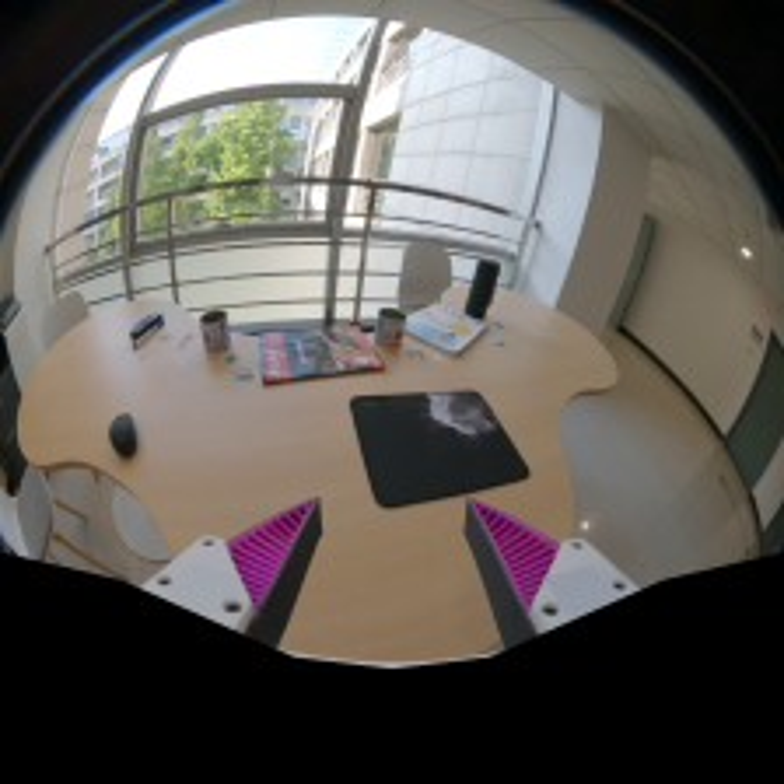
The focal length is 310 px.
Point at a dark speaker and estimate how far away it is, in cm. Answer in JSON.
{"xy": [481, 292], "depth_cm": 97.6}
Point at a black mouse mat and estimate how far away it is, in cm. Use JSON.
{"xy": [435, 446], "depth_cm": 53.8}
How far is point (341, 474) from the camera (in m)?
0.462
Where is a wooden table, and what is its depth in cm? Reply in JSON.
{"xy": [246, 439], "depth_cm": 47.7}
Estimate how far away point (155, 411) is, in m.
0.471
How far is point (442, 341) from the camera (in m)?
0.828
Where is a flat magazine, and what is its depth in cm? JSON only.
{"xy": [316, 355], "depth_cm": 69.2}
